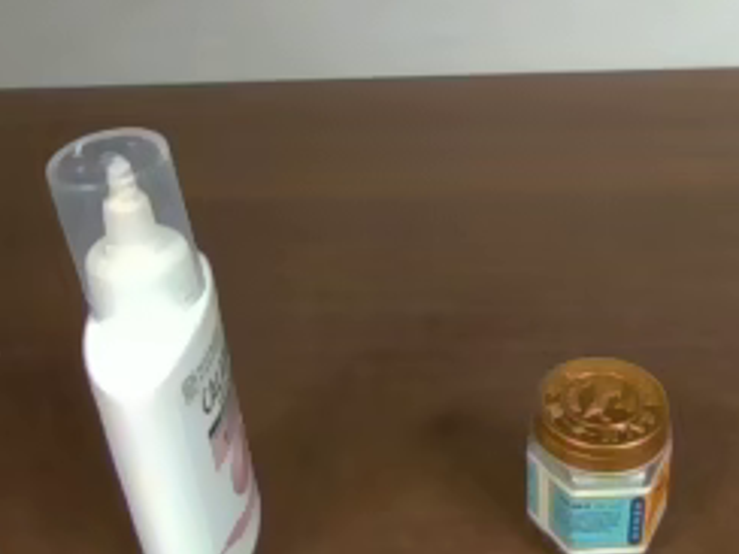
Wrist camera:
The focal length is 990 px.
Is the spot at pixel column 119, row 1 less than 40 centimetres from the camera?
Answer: no
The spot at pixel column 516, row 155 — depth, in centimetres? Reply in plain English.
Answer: Depth: 52.1 centimetres.
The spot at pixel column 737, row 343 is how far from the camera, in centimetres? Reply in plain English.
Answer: I'd estimate 37.9 centimetres.
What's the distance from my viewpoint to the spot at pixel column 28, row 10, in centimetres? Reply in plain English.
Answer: It's 62.5 centimetres away.
